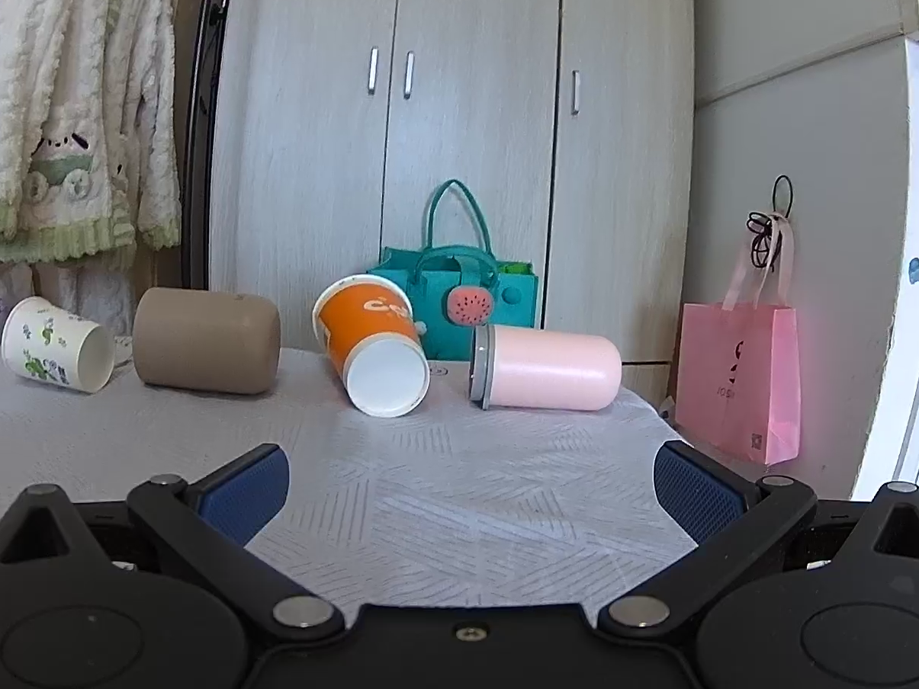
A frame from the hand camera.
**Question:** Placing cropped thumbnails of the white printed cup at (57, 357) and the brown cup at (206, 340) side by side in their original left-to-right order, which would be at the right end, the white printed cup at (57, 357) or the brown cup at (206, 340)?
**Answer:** the brown cup

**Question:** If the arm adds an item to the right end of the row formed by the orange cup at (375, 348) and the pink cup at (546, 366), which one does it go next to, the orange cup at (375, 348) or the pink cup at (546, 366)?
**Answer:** the pink cup

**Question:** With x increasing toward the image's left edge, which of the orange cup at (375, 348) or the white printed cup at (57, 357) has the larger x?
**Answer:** the white printed cup

